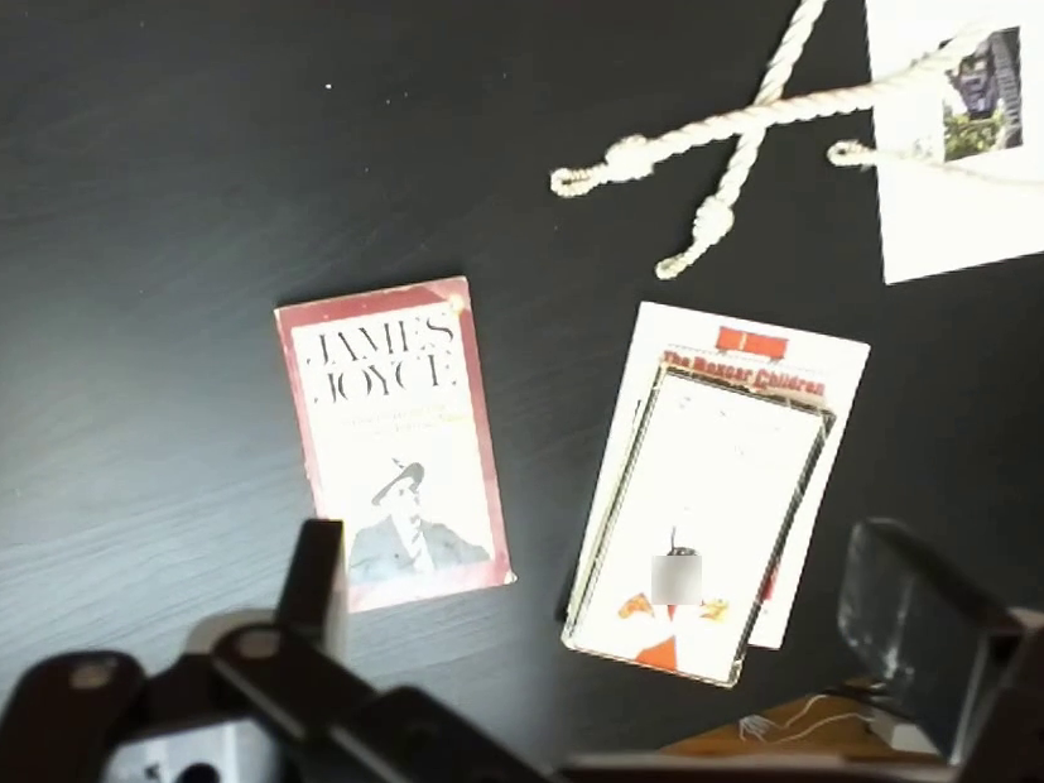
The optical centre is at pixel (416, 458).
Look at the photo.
Report the vector from the camera to the yellow book as three numbers in cm, with axes x right, y down, z forward. -> -1.4, -0.9, 53.6
